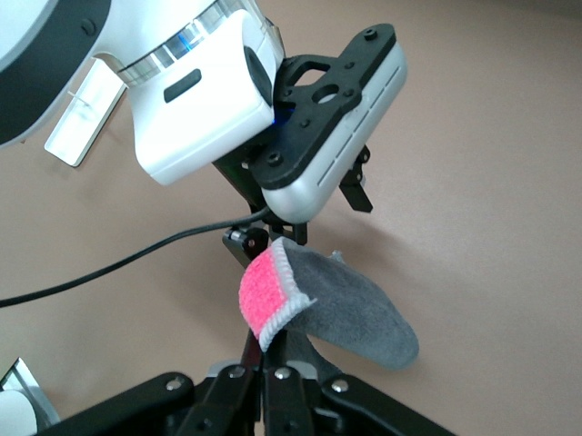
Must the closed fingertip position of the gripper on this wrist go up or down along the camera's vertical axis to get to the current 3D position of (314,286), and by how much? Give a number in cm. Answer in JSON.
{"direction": "up", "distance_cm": 2.2}

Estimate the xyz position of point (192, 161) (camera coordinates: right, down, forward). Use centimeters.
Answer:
(-5.1, -3.0, 17.9)

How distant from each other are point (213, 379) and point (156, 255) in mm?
489

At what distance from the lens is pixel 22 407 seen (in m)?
0.58

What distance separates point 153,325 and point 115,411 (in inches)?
19.09

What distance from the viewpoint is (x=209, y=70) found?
179 millimetres

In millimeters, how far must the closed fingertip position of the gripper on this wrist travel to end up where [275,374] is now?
48

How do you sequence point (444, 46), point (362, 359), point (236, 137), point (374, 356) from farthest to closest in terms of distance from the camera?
point (444, 46) > point (362, 359) > point (374, 356) > point (236, 137)

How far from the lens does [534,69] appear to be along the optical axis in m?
0.45

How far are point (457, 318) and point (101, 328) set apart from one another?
21.02 inches

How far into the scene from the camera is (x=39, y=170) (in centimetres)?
71.9

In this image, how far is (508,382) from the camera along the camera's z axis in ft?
1.23

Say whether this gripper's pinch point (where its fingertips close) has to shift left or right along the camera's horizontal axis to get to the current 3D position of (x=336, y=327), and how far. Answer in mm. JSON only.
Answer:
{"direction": "right", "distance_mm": 37}

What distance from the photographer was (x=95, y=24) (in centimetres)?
15.9

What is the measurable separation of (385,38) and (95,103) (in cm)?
69.7

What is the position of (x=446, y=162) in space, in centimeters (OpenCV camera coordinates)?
(19.9, -7.4, 45.5)

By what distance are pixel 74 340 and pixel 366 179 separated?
542 mm

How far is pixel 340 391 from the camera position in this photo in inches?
4.16

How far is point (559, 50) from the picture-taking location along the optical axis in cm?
44.2

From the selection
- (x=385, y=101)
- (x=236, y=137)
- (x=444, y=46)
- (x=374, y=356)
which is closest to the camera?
(x=236, y=137)

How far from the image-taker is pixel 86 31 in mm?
158

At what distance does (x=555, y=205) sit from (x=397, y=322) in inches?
9.75

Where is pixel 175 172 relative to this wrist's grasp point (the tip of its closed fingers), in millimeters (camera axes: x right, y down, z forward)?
(-51, -84, 20)

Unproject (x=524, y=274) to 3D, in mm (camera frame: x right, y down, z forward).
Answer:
(262, 63, 396)

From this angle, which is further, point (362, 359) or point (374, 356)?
point (362, 359)

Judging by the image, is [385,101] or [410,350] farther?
[410,350]

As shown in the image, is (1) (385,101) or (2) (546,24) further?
(2) (546,24)
